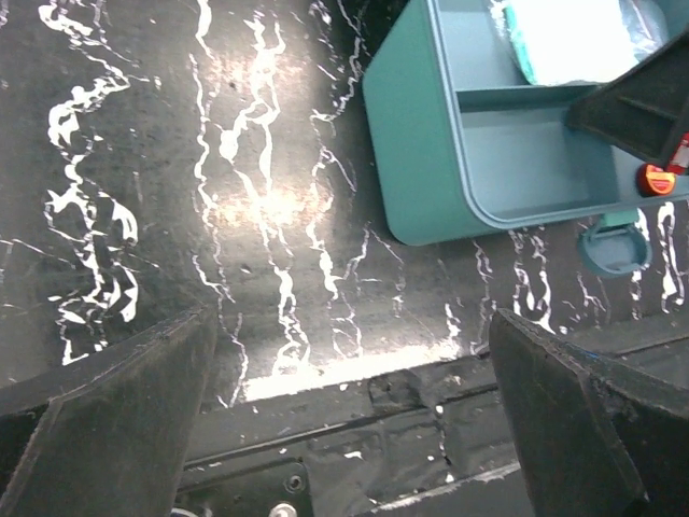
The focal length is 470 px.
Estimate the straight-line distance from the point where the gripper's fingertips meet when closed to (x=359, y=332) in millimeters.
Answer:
207

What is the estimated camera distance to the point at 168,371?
0.116 m

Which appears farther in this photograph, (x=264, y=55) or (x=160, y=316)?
(x=264, y=55)

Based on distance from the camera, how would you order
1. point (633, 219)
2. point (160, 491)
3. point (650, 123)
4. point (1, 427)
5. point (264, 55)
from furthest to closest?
point (264, 55) → point (633, 219) → point (650, 123) → point (160, 491) → point (1, 427)

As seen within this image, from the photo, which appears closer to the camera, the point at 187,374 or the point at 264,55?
the point at 187,374

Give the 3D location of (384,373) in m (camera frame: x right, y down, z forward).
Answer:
(0.031, 0.088, 0.357)

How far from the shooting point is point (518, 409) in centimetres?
12.3

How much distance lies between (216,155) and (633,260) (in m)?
0.290

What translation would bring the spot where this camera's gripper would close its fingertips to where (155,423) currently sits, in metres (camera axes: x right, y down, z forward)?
(-0.045, 0.019, -0.042)

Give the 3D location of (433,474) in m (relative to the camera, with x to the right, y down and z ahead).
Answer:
(0.070, 0.170, 0.361)

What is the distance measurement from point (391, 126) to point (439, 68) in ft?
0.239

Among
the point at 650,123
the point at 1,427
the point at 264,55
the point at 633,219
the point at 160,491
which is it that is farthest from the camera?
the point at 264,55

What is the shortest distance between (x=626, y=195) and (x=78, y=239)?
0.365 meters

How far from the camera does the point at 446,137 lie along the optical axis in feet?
0.820

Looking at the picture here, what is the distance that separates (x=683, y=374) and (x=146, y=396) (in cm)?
51.1

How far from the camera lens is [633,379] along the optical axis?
0.086m

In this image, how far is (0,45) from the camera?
30.4 centimetres

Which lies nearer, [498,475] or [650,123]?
[650,123]

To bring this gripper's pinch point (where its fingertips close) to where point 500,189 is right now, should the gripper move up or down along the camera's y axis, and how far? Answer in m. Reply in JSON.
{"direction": "up", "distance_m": 0.064}

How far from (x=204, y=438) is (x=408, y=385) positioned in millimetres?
155

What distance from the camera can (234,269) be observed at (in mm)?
331

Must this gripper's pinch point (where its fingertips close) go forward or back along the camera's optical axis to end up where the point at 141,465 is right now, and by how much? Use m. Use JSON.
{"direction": "back", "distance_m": 0.048}

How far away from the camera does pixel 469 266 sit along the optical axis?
383 millimetres

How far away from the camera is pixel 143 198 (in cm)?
31.9

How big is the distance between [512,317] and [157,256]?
25.4cm

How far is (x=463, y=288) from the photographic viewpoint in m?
0.380

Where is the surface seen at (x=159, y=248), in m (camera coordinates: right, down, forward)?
(-0.125, -0.007, 0.319)
